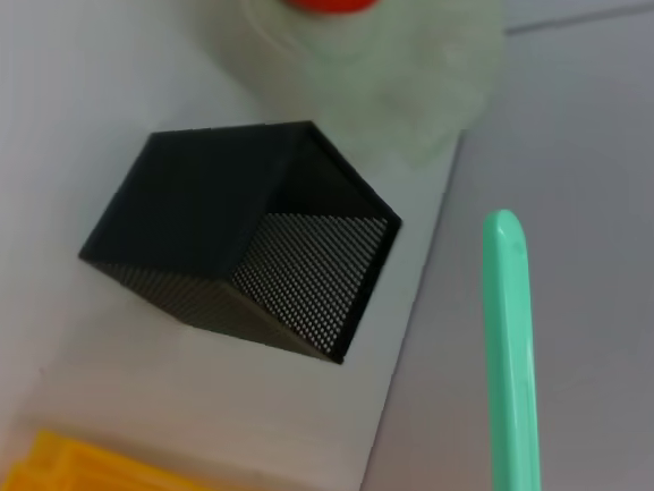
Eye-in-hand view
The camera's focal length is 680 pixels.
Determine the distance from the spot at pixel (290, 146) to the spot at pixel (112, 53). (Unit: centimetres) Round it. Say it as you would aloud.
twelve centimetres

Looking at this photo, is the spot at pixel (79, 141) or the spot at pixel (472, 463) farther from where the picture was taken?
the spot at pixel (472, 463)

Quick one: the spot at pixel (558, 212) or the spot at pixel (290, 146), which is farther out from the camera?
the spot at pixel (558, 212)

